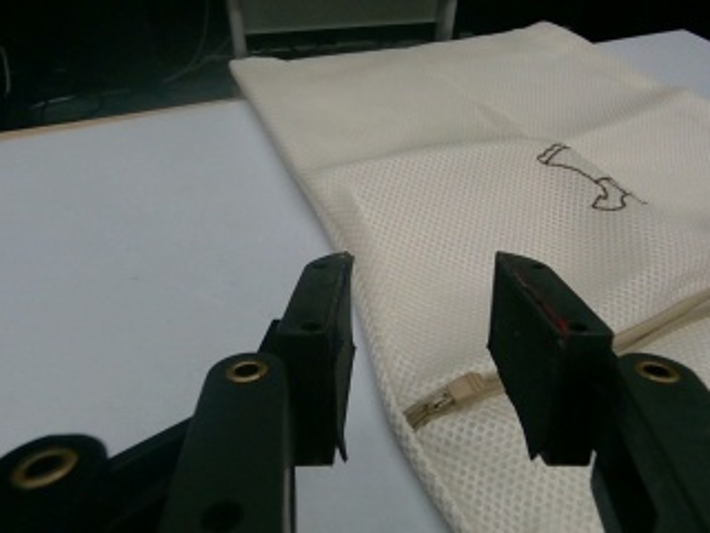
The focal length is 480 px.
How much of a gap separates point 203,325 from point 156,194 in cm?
11.7

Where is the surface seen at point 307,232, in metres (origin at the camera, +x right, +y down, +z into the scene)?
(-0.029, -0.022, 0.304)

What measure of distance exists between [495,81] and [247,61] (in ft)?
0.765

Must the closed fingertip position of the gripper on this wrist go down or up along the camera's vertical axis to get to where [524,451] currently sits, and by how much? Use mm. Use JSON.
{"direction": "down", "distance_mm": 72}

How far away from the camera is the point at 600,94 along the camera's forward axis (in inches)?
17.21

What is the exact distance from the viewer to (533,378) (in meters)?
0.083

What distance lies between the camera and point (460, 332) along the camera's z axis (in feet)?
0.821

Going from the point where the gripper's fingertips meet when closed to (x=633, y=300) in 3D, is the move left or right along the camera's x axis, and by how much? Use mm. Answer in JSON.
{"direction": "right", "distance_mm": 139}

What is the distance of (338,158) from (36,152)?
8.50 inches

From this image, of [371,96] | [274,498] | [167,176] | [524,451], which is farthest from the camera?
[371,96]

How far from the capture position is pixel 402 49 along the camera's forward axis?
1.591 feet

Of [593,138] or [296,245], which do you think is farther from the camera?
[593,138]

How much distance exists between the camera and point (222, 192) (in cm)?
32.8

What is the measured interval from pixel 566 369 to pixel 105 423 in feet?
0.688

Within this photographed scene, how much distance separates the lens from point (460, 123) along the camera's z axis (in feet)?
1.293

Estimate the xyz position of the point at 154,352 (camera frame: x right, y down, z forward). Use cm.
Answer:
(-9.9, 4.2, 24.3)

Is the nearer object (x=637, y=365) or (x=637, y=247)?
(x=637, y=365)

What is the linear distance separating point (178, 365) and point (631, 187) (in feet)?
1.060

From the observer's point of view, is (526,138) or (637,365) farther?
(526,138)

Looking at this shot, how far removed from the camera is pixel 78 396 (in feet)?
0.742

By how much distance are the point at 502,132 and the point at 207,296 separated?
26.4 cm

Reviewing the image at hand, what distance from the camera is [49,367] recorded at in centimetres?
23.6

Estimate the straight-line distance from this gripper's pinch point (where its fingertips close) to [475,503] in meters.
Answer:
0.121

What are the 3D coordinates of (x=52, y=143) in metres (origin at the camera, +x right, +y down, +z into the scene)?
(-0.221, -0.090, 0.360)

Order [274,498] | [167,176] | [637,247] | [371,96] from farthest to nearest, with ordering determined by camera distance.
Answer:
1. [371,96]
2. [167,176]
3. [637,247]
4. [274,498]

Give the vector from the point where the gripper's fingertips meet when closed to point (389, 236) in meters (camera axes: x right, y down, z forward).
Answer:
(0.006, -0.026, 0.179)

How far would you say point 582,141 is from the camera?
374 millimetres
